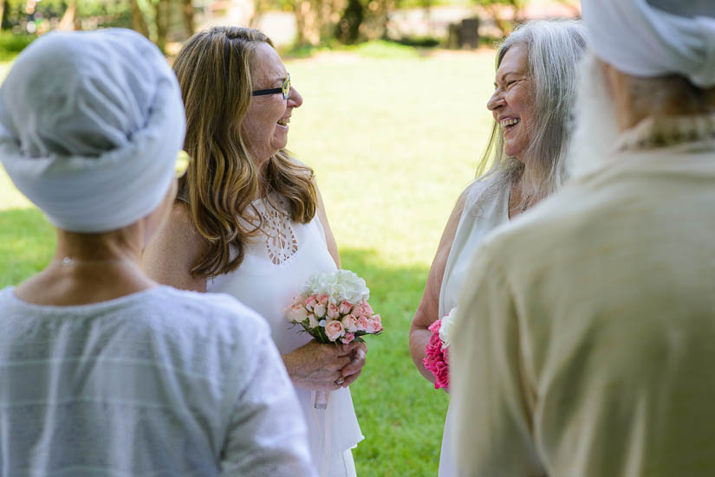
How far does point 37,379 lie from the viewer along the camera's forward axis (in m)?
1.69

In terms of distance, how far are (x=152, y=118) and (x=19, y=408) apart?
72 cm

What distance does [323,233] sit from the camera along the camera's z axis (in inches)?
145

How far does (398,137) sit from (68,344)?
14.9 meters

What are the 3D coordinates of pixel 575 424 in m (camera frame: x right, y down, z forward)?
(0.43, 0.37, 1.48)

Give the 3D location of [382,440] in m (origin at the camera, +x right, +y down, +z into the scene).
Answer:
(0.18, 1.45, 5.38)

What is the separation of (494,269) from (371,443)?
4.06 meters

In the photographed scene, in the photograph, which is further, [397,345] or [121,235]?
[397,345]

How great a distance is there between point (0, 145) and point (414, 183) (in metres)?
11.2

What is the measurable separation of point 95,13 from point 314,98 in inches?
885

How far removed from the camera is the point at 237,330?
173cm

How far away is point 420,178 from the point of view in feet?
42.7

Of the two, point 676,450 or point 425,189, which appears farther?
point 425,189

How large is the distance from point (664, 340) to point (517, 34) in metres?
2.33

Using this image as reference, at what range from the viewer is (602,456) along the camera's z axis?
4.78ft

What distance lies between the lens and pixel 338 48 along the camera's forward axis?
92.2 ft

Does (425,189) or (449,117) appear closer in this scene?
(425,189)

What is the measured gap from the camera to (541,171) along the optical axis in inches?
129

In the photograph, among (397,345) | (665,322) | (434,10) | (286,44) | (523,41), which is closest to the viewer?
(665,322)

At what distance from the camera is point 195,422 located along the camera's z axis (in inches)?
65.9

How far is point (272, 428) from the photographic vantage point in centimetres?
174

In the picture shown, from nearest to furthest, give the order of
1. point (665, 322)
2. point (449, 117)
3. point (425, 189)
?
point (665, 322)
point (425, 189)
point (449, 117)

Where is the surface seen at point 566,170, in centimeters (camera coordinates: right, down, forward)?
(90, -29, 323)
